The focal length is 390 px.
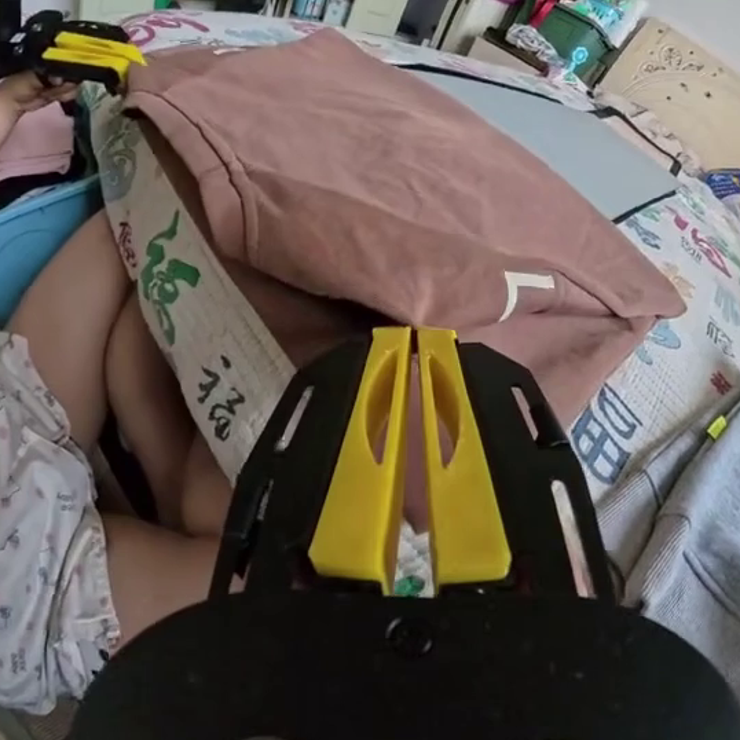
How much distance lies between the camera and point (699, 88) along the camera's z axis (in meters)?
1.453

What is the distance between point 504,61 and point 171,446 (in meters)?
2.589

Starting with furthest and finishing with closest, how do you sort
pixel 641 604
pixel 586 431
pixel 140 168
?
pixel 140 168 → pixel 586 431 → pixel 641 604

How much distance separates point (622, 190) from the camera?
681 millimetres

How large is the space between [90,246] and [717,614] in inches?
34.56

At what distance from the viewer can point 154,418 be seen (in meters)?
0.566

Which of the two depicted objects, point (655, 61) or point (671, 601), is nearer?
point (671, 601)

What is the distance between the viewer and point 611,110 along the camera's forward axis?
5.038 ft

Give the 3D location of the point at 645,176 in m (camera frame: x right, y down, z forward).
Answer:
(0.819, -0.578, 0.894)

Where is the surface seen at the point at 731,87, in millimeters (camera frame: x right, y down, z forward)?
(2172, -1725, 1306)

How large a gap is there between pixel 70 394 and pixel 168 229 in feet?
1.103

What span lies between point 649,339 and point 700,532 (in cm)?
25.7

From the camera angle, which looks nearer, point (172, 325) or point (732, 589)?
point (732, 589)

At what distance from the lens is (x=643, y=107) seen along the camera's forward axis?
1.671 m

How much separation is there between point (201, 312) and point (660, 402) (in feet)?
1.554

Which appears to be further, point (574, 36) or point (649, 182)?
point (574, 36)

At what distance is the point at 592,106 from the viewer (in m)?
1.510

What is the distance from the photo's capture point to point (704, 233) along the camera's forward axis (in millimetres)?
804

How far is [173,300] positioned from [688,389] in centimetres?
58.7

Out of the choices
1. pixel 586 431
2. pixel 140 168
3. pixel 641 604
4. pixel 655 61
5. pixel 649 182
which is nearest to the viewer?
pixel 641 604

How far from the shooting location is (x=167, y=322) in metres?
0.391

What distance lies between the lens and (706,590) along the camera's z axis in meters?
0.202

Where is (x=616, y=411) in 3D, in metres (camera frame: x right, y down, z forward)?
(0.229, 0.043, 0.319)
